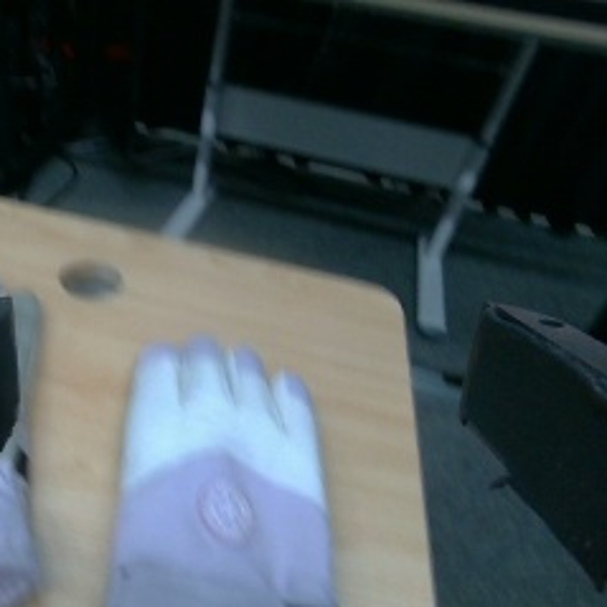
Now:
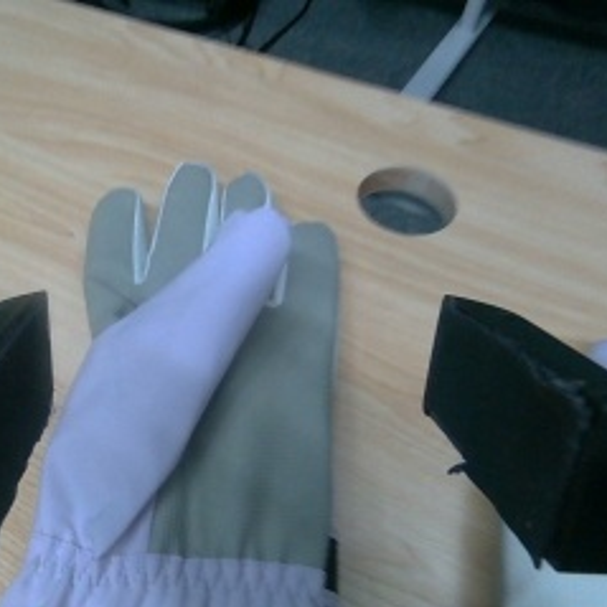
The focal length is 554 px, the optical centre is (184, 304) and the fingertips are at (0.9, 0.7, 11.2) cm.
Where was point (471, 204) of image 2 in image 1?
[131, 278]
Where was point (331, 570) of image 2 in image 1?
[22, 466]
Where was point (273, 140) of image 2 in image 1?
[2, 248]
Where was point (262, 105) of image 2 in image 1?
out of view
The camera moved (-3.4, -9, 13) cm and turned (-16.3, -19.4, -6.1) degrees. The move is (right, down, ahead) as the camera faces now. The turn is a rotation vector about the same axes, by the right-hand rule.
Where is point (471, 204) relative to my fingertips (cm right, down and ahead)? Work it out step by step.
Match in image 1: (131, 278)
Lens distortion: small
With the camera's turn undone = (131, 278) rotated by (16.3, 19.4, 6.1) degrees = (337, 114)
Parallax in x = 337 − 471 = -134 px
Pixels from centre = 337 − 184 = 153 px
Depth = (focal length × move right − pixels from centre × move ahead) ÷ parallax = (554 × (-3.4) − 153 × 13) ÷ (-134) = (-1883.6 − 1989) ÷ (-134) = -3872.6 ÷ (-134) = 28.9 cm
Right of the camera = (x − centre x) × depth ÷ focal length = (471 − 184) × 28.9 ÷ 554 = 15.0 cm
Down from the camera = (y − centre y) × depth ÷ focal length = (204 − 304) × 28.9 ÷ 554 = -5.2 cm
From the fingertips = (right, down, depth) − fingertips = (15.0, -5.2, 28.9) − (0.9, 0.7, 11.2) = (14.1, -5.9, 17.7) cm
Between the fingers? no
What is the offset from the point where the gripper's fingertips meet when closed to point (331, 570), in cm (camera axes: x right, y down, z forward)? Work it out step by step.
Match in image 1: (22, 466)
Lens distortion: small
With the camera's turn undone = (22, 466) rotated by (16.3, 19.4, 6.1) degrees = (210, 293)
Parallax in y = 293 − 570 = -277 px
Pixels from centre = 293 − 304 = -11 px
Depth = (focal length × move down − pixels from centre × move ahead) ÷ parallax = (554 × (-9) − (-11) × 13) ÷ (-277) = (-4986 − (-143)) ÷ (-277) = -4843 ÷ (-277) = 17.5 cm
Right of the camera = (x − centre x) × depth ÷ focal length = (331 − 184) × 17.5 ÷ 554 = 4.6 cm
Down from the camera = (y − centre y) × depth ÷ focal length = (570 − 304) × 17.5 ÷ 554 = 8.4 cm
From the fingertips = (right, down, depth) − fingertips = (4.6, 8.4, 17.5) − (0.9, 0.7, 11.2) = (3.7, 7.7, 6.3) cm
Between the fingers? no
